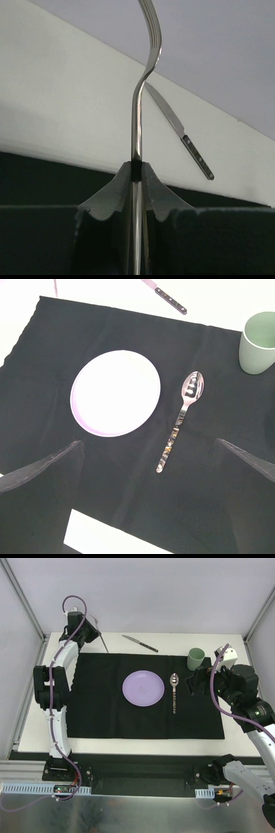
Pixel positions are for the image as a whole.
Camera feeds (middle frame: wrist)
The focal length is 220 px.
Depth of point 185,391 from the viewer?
~44.4 cm.
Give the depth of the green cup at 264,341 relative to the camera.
~40.7 cm.
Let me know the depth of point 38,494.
~9.3 cm.
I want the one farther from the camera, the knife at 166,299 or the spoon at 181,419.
The knife.
